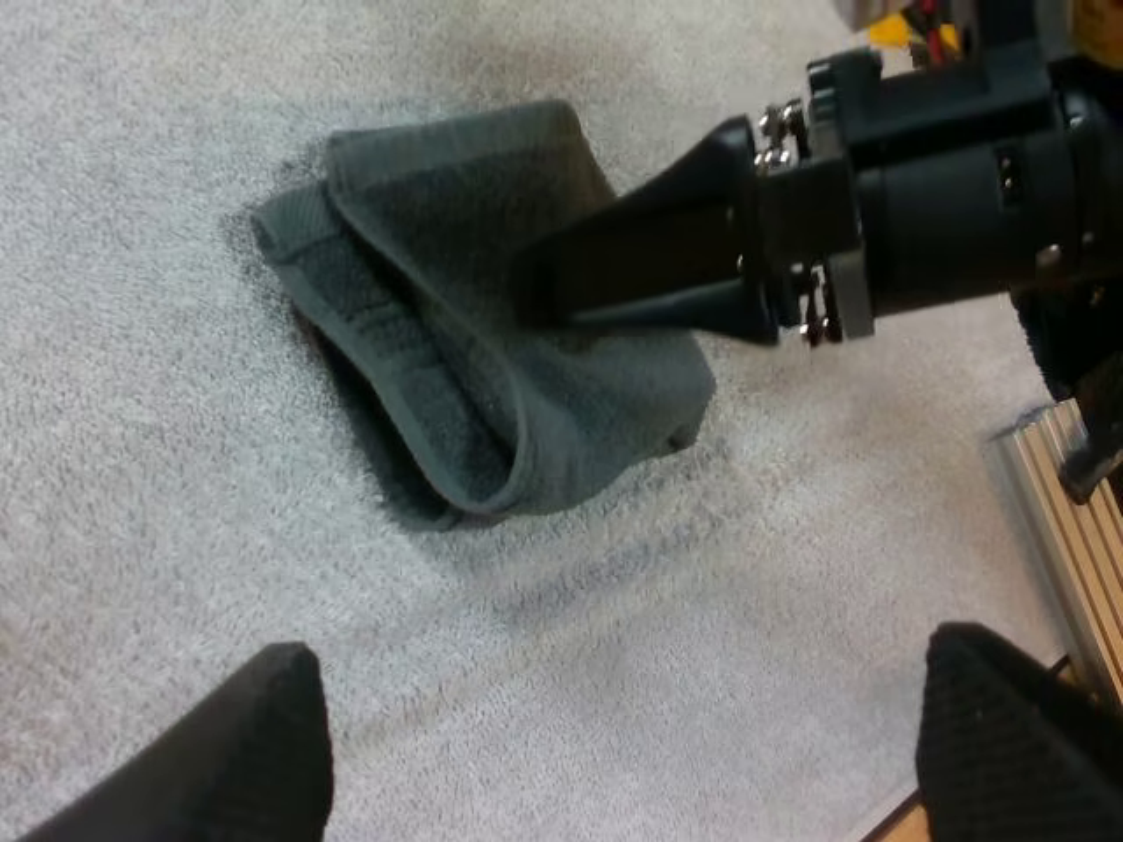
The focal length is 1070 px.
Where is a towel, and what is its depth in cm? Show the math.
Pixel: (439, 316)
Edges: (389, 129), (585, 499)
Size in pixels = √((585 - 389)² + (499 - 129)²) = 419 px
Physical size ≈ 14.0 cm
Distance = focal length · physical size / size in pixels = 1070 · 14.0 / 419 = 35.8 cm
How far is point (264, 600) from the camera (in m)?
0.331
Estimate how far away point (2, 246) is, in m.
0.314
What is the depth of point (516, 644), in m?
0.380
